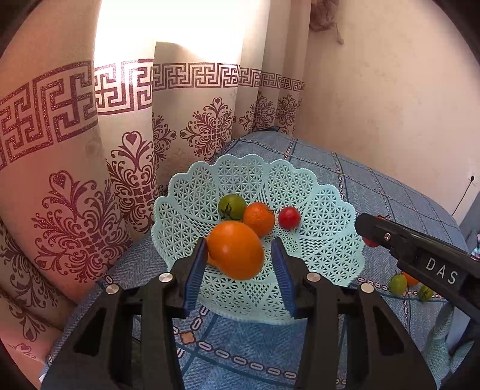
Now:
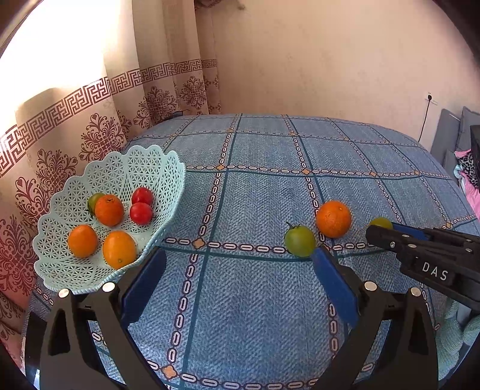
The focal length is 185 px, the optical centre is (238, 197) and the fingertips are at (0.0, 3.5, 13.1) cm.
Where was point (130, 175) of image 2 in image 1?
[269, 186]
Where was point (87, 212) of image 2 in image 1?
[211, 208]
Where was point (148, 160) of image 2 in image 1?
[294, 180]
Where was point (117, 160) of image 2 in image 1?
[257, 166]
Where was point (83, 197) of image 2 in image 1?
[208, 190]
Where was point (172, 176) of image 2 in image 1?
[326, 207]
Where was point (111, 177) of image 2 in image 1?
[245, 180]
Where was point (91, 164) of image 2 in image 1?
[227, 158]
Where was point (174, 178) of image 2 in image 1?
[329, 210]
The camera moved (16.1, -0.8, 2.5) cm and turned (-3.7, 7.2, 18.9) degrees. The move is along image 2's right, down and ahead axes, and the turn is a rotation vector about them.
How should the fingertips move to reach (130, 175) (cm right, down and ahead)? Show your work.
Match in image 1: (269, 186)
Lens distortion: too large to triangulate
Estimated depth ≈ 23.8 cm
Right of the camera ≈ -15.8 cm
Down from the camera ≈ -3.2 cm
From the fingertips = (right, down, depth) - fingertips = (-15.8, -3.2, 23.8) - (0.0, 3.5, 13.1) = (-15.8, -6.7, 10.7) cm
Between the fingers? no
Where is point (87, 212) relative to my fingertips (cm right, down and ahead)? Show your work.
Match in image 1: (211, 208)
Lens distortion: too large to triangulate
Estimated depth ≈ 20.3 cm
Right of the camera ≈ -22.0 cm
Down from the camera ≈ 2.2 cm
From the fingertips = (right, down, depth) - fingertips = (-22.0, 2.2, 20.3) - (0.0, 3.5, 13.1) = (-22.0, -1.3, 7.2) cm
Between the fingers? no
